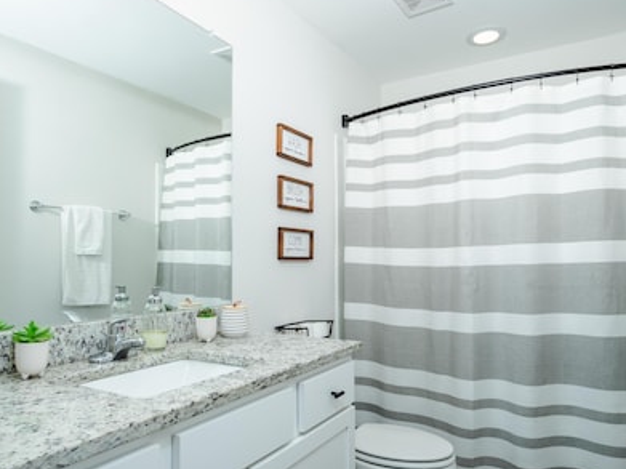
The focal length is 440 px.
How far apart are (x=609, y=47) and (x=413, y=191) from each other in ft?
4.12

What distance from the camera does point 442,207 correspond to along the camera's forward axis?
2280mm

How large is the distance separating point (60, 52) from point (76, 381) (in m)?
0.93

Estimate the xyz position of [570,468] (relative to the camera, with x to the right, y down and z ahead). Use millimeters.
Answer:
(1118, 1021, 1952)

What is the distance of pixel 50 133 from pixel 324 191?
1.46m

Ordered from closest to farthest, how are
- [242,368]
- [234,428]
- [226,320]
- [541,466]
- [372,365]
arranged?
[234,428]
[242,368]
[226,320]
[541,466]
[372,365]

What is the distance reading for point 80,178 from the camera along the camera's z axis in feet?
4.21

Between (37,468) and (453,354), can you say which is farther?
(453,354)

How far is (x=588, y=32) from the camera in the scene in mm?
2357

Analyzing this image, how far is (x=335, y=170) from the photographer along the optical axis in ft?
8.37

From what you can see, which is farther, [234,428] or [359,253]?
[359,253]

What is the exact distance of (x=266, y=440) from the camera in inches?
43.8

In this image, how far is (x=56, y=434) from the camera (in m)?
0.70

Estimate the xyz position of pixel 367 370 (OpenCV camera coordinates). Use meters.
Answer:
(0.29, 0.75, 2.43)

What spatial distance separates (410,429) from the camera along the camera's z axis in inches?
79.1

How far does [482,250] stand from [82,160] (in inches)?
69.7

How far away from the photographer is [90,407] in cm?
84

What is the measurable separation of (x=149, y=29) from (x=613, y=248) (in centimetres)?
202

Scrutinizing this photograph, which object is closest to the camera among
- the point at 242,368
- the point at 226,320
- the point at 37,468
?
the point at 37,468

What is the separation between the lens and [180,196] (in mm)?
1593

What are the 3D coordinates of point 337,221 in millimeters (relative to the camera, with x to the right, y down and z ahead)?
(133, -72, 2574)

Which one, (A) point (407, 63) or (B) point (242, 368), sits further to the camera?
(A) point (407, 63)

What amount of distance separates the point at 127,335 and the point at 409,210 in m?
1.56
